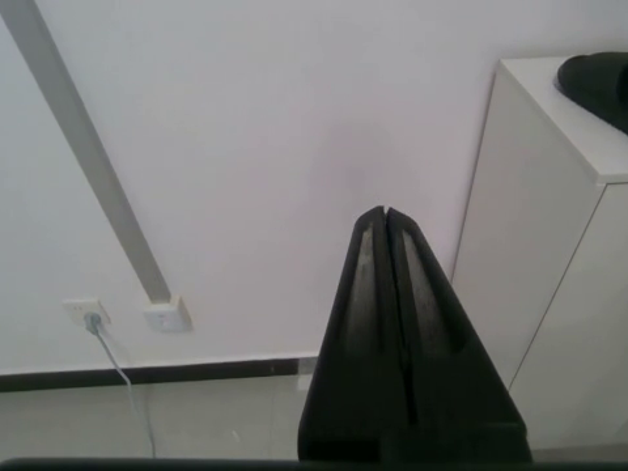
how far away is the point at (364,157) from the camera in this shot
(1) 1.009 metres
(2) 3.188 metres
(3) 1.794 metres
(4) 0.568 metres
Answer: 4
Which one is less deep in the scene, the point at (181,161) or the point at (55,268)?
(1) the point at (181,161)
(2) the point at (55,268)
Answer: 1
Along the viewing direction, how far away is the point at (441,147)?
(1) 0.167 metres
(2) 0.557 metres
(3) 0.305 metres
(4) 1.019 metres
Answer: 2
Compare the depth of the point at (274,373) and the point at (216,153); which is closer to the camera?
(1) the point at (216,153)
(2) the point at (274,373)
Answer: 1
From the point at (181,161), how far is the point at (55,268)?
(1) 0.305 metres
(2) 0.156 metres
Answer: 1
Compute the depth of the point at (257,196) in camera coordinates.
(1) 1.083 metres
(2) 0.607 metres
Answer: 2
How far apart are the point at (216,153) and the point at (257,196) in real space, point to point?
(1) 0.083 metres
(2) 0.018 metres
(3) 0.038 metres
(4) 0.008 metres
Answer: 1
